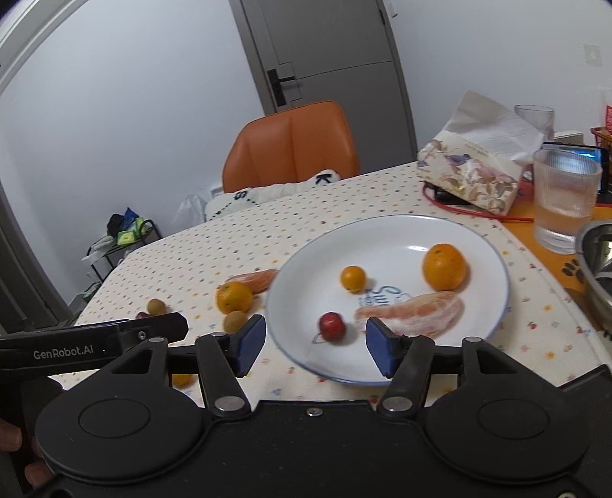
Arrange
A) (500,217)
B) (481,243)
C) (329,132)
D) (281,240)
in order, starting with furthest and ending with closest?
(329,132) > (281,240) > (500,217) > (481,243)

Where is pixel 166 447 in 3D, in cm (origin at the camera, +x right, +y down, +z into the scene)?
(-2.8, 3.6, 3.9)

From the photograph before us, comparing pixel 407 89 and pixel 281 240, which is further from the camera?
pixel 407 89

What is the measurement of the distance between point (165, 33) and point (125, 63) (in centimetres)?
33.4

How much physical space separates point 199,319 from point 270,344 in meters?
0.113

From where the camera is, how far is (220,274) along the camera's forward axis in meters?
0.386

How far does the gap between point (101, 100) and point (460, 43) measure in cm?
212.4

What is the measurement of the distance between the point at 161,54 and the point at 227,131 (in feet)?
2.366

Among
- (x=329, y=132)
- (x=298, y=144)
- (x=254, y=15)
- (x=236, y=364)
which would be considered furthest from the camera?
(x=254, y=15)

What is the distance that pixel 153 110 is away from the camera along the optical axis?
1451 mm

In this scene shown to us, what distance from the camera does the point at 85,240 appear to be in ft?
5.999

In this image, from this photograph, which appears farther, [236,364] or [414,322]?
[414,322]

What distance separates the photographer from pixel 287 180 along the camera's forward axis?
898mm

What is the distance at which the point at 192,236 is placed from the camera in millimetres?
549

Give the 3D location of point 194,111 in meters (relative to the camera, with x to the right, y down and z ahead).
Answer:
(-0.748, -0.875, 1.500)

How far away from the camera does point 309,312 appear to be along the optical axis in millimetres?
261

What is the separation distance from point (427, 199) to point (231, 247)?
0.318 metres

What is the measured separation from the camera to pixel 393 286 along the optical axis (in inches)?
10.47

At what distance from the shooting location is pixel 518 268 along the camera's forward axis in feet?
0.755

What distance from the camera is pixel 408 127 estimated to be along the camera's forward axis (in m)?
1.657

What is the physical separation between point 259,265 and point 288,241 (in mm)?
58

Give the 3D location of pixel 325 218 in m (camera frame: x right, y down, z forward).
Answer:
(0.017, -0.054, 0.438)

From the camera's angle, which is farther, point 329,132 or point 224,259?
point 329,132
